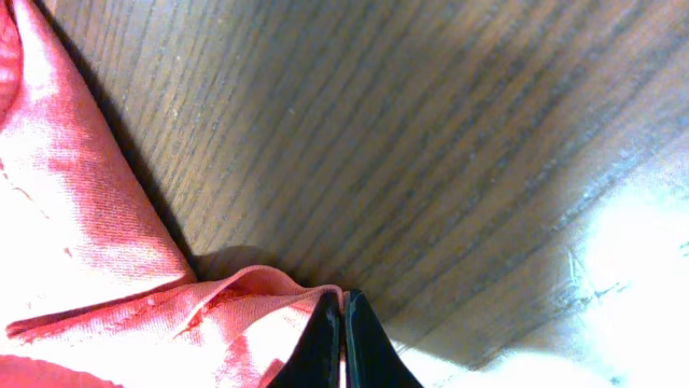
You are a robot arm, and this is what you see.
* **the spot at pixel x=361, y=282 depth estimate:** 9.3 cm.
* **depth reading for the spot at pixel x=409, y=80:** 7.5 cm.
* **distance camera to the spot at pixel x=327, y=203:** 9.1 cm.
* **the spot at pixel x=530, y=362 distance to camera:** 8.1 cm.
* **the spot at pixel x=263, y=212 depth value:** 10.0 cm.
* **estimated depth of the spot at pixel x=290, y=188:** 9.4 cm.
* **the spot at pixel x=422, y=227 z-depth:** 8.3 cm.
